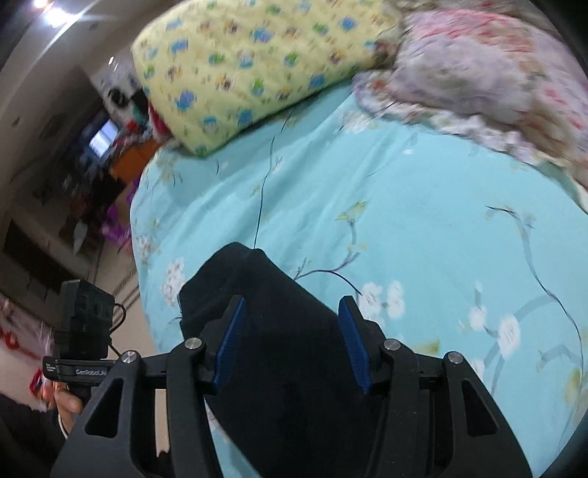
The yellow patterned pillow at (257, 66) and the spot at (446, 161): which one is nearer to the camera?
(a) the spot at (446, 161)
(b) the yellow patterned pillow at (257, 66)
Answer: a
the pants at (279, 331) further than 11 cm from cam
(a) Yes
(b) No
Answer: a
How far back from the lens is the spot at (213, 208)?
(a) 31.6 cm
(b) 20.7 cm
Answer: a
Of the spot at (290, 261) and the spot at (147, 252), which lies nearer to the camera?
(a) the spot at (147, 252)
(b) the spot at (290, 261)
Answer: b
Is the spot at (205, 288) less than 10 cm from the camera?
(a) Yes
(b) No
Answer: b
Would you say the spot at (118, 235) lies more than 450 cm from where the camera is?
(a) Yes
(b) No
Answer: b
